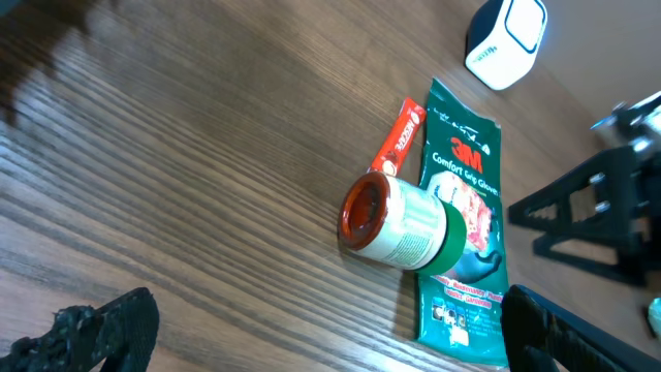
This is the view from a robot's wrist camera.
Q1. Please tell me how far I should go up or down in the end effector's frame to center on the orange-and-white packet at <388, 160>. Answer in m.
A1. Down by 0.048 metres.

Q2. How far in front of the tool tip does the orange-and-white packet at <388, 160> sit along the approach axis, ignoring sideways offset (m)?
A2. 0.232 metres.

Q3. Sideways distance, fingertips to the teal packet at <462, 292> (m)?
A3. Right by 0.125 metres.

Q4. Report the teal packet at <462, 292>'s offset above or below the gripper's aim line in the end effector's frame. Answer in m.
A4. Down by 0.160 metres.

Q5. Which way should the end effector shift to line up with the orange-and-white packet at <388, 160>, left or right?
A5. Right.

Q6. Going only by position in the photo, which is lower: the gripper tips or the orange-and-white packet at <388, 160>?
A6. The gripper tips.

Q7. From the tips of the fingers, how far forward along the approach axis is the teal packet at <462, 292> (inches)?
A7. 6.8 inches.

